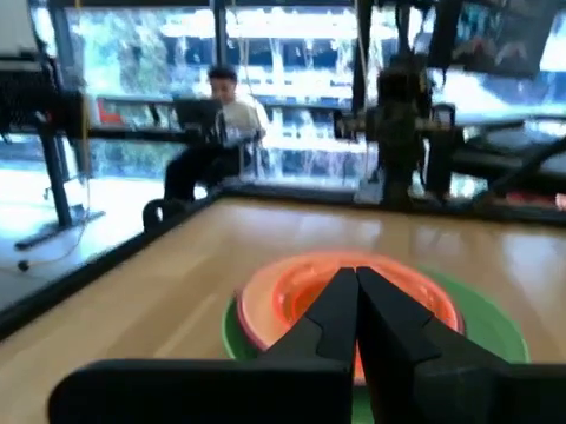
is point (447,177) closer than 160 cm to the camera
Yes.
is point (500,187) closer than 32 cm to the camera
No.
is point (114,73) closer than 150 cm to the camera
No.
